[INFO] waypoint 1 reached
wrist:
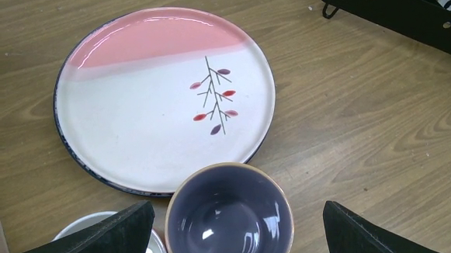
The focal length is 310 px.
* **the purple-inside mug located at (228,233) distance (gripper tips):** 6 inches
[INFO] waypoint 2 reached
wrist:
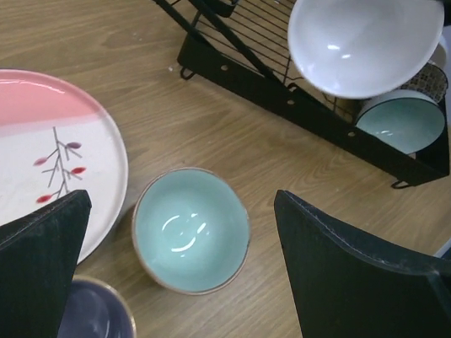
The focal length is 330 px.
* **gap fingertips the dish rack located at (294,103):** 12 inches
